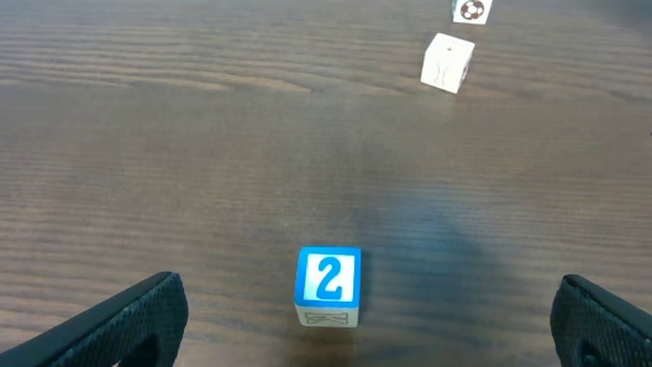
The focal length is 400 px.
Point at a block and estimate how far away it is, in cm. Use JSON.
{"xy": [329, 263], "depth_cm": 19.0}
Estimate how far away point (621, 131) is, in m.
0.294
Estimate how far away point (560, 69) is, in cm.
33.7
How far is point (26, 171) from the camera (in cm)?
25.6
